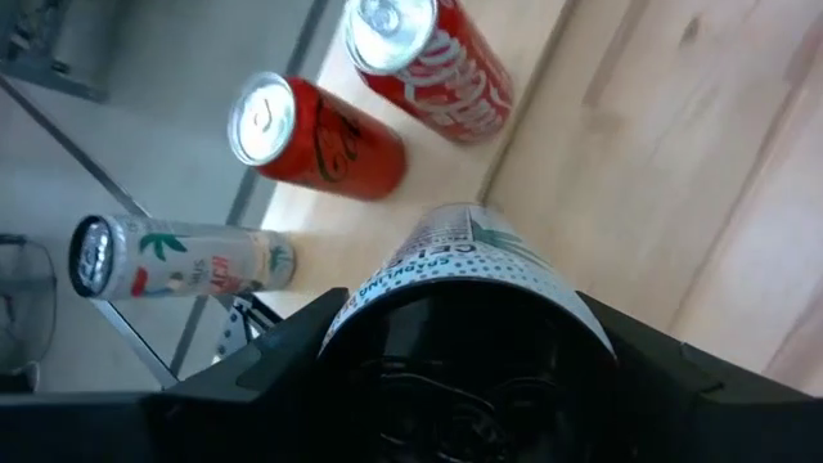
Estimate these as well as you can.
(1) If the red can at (310, 140) tows the white palm-printed slim can at (138, 257) behind it, which way is the pair heading in the image, right or left?
Solution: right
(2) In the camera image, the white palm-printed slim can at (138, 257) is present on which side of the red can at (310, 140): left or right?
Solution: left
(3) Cropping slivers off the image's upper edge, which object is lost sooner, the red can at (310, 140) or the white palm-printed slim can at (138, 257)?
Solution: the red can
